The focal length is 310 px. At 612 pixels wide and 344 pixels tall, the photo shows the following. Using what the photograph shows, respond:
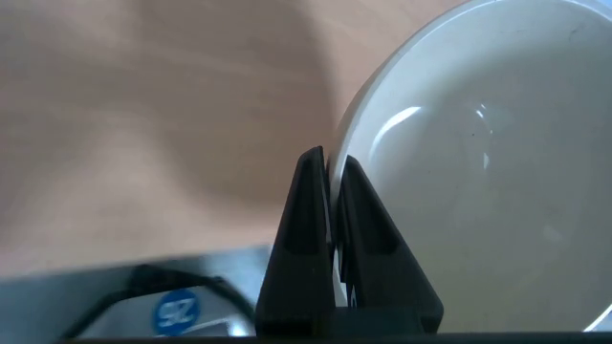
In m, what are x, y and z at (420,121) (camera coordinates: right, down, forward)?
(0.057, -0.027, 0.155)

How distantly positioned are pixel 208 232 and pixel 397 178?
0.378 feet

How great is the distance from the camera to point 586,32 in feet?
0.38

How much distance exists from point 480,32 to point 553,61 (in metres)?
0.04

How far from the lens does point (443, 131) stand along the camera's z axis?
0.518 feet

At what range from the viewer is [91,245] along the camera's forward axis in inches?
6.21

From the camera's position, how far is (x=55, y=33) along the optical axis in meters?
0.14

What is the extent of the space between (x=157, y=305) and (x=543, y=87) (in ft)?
2.20

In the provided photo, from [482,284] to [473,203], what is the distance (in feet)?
0.13

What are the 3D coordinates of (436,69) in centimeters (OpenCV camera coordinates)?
(5.7, -4.6, 13.4)

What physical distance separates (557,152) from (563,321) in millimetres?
77

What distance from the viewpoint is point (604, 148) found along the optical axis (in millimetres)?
139

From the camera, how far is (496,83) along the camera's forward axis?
0.14 meters

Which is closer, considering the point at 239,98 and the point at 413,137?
the point at 413,137

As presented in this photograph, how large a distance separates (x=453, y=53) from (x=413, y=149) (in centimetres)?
4.9

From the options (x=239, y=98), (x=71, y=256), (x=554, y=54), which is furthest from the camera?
(x=239, y=98)

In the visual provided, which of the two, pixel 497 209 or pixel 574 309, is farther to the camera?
pixel 497 209

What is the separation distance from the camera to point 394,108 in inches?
5.68

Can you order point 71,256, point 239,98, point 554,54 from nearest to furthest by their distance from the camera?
point 554,54 → point 71,256 → point 239,98

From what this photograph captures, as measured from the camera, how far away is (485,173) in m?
0.16

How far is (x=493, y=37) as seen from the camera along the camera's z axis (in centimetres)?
12.3

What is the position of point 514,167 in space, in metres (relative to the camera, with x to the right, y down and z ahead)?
(0.108, -0.004, 0.159)
